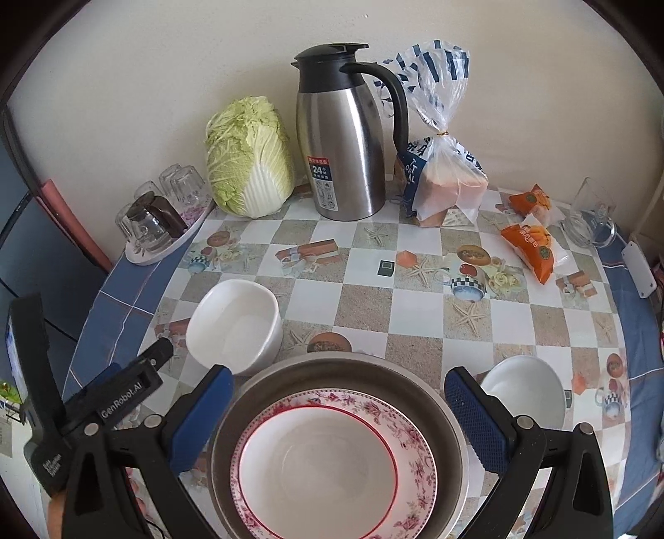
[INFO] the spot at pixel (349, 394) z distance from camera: 0.211 meters
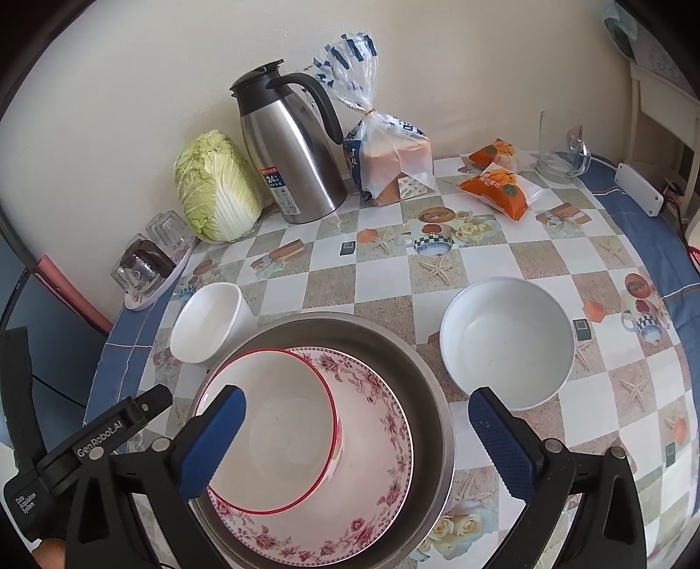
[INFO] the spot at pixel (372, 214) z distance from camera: 0.398 meters
